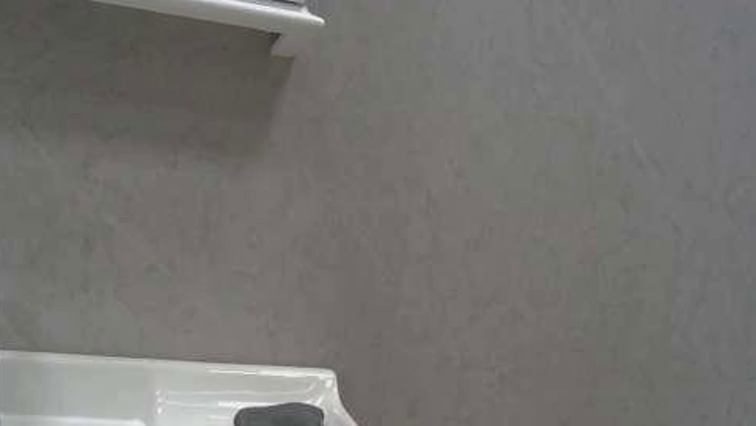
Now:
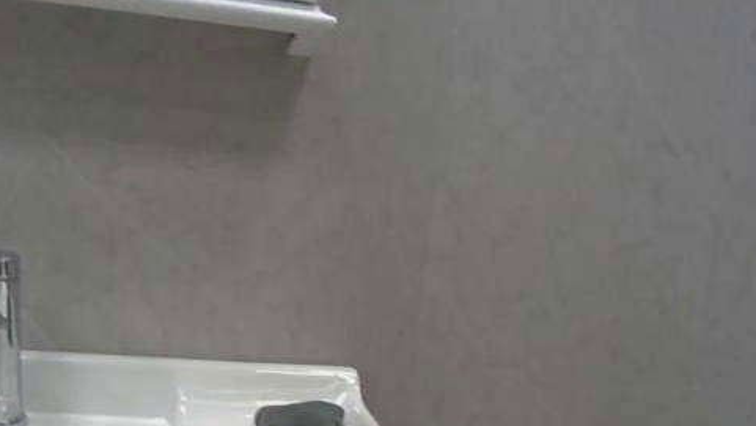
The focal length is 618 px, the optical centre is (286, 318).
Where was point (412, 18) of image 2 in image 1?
[394, 22]
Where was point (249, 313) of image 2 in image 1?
[227, 314]
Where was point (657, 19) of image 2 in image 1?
[627, 34]
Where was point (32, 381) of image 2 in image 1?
[3, 381]
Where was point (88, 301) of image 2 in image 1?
[63, 299]
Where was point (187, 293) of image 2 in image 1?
[165, 292]
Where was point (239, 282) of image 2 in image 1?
[218, 282]
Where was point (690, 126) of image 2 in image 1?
[656, 138]
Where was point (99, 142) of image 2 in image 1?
[77, 136]
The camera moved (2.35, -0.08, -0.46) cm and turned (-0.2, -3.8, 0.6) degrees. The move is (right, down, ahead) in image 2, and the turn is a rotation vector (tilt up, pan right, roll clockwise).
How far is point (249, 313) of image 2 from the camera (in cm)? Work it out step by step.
Match in image 1: (227, 314)
Lens distortion: small
With the camera's turn undone = (227, 314) rotated by (0.2, 3.8, -0.6) degrees = (268, 312)
Shift in x = 268 - 249 = 19 px
Pixels from centre = 268 - 286 = -18 px
Depth = (focal length × move right - pixels from centre × move ahead) / shift = (618 × 2.35 - (-18) × (-0.46)) / 19 = (1452.3 - 8.28) / 19 = 1444.02 / 19 = 76.0 cm
